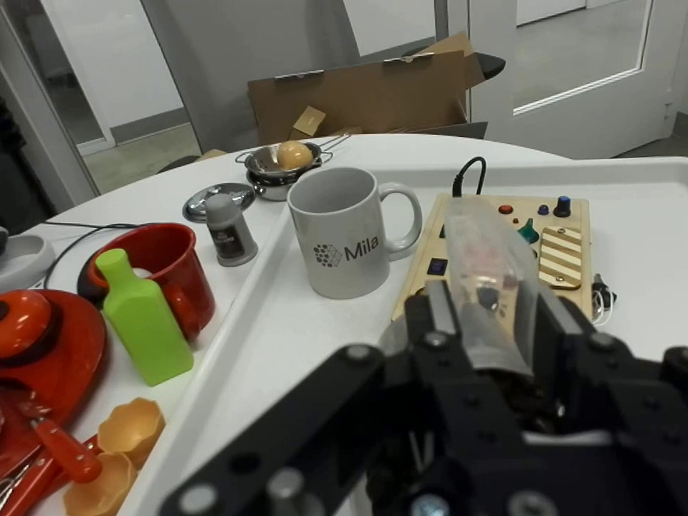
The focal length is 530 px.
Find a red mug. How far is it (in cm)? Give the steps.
Position in the image: (159, 244)
Endpoints: (114, 239), (214, 299)
Size in the image = √((214 − 114)² + (299 − 239)²) = 117 px
True size ≈ 10.3 cm
Depth = focal length × true size / size in the image = 530 × 10.3 / 117 = 46.7 cm
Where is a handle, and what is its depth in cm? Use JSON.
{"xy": [388, 188], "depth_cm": 48.5}
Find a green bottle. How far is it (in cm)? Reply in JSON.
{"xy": [137, 310], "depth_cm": 40.3}
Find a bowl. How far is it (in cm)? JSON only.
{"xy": [130, 431], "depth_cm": 37.6}
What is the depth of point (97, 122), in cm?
223.9
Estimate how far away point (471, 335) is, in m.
0.152
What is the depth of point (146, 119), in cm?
235.1
